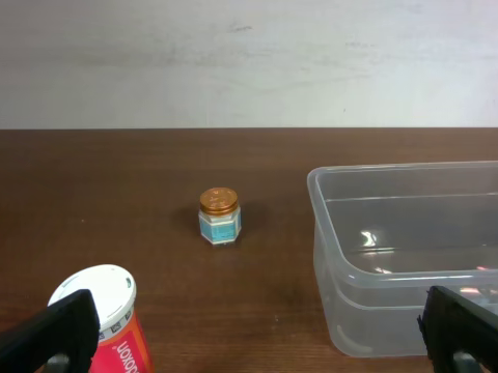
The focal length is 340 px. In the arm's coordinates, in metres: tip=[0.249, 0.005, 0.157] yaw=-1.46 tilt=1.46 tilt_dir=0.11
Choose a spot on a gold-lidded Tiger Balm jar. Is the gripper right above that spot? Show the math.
Gold-lidded Tiger Balm jar: at (219, 218)
Where the gripper would land: below the picture
Offset right in the picture ≈ -0.043 m
Offset up in the picture ≈ 0.208 m
Picture right, in the arm's axes = (cos(yaw), sin(yaw)) = (cos(-1.46), sin(-1.46)) = (0.111, -0.994)
Picture up, in the arm's axes = (-sin(yaw), cos(yaw)) = (0.994, 0.111)
Move = offset right × picture right + offset up × picture up = -0.043 × (0.111, -0.994) + 0.208 × (0.994, 0.111) = (0.202, 0.066) m
Goal = tip + move = (0.249, 0.005) + (0.202, 0.066) = (0.451, 0.071) m
Length of the move = √(0.202² + 0.066²) = 0.213 m
Lined up (within 0.02 m)? 0.213 ≥ 0.02, so no
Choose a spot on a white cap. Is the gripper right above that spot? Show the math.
White cap: at (107, 279)
Where the gripper would land: below the picture
Offset right in the picture ≈ -0.075 m
Offset up in the picture ≈ 0.051 m
Picture right, in the arm's axes = (cos(yaw), sin(yaw)) = (cos(-1.46), sin(-1.46)) = (0.111, -0.994)
Picture up, in the arm's axes = (-sin(yaw), cos(yaw)) = (0.994, 0.111)
Move = offset right × picture right + offset up × picture up = -0.075 × (0.111, -0.994) + 0.051 × (0.994, 0.111) = (0.042, 0.080) m
Goal = tip + move = (0.249, 0.005) + (0.042, 0.080) = (0.291, 0.085) m
Length of the move = √(0.042² + 0.080²) = 0.090 m
Lined up (within 0.02 m)? 0.090 ≥ 0.02, so no
